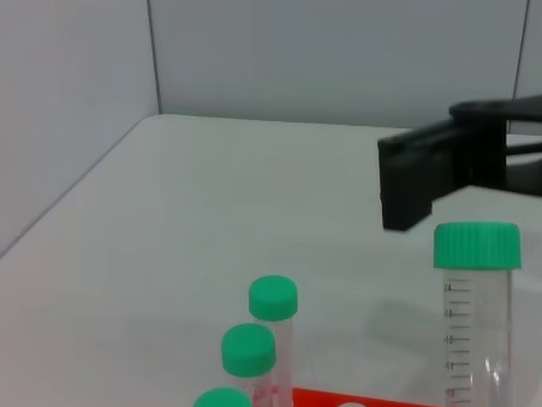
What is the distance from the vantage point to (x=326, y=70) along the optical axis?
74.5 centimetres

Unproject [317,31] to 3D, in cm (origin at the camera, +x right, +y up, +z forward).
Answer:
(4.6, 17.0, 72.7)

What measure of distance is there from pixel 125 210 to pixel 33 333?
0.16 metres

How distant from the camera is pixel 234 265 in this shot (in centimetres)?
53.2

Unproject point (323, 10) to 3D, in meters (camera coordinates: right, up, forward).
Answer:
(0.052, 0.188, 0.716)

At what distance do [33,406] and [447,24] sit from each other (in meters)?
0.51

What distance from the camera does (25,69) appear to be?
0.55 metres

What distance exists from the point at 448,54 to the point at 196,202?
0.968 feet

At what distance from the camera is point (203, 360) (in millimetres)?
441

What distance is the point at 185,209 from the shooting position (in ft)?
1.99

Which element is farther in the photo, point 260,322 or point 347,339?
point 347,339

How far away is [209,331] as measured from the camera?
46.5cm

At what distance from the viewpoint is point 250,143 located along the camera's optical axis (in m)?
0.72

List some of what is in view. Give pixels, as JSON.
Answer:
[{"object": "tube", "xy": [478, 384]}]

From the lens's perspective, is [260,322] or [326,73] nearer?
[260,322]

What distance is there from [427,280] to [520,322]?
7.1 cm

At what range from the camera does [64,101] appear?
1.990 feet
